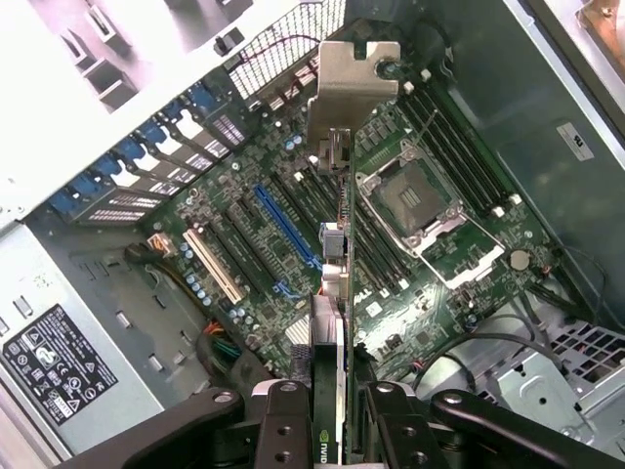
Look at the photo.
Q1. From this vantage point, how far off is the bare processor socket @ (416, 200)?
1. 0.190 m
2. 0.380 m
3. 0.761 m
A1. 2

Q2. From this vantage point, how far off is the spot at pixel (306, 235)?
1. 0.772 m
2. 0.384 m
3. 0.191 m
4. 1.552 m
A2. 2

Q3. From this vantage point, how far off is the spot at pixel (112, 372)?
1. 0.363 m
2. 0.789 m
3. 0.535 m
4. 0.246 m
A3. 4

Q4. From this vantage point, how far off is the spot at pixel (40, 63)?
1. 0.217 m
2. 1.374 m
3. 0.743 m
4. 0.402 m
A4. 4

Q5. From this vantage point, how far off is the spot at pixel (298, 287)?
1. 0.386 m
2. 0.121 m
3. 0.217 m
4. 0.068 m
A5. 1

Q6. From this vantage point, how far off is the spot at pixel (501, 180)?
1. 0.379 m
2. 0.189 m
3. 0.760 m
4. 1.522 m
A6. 1

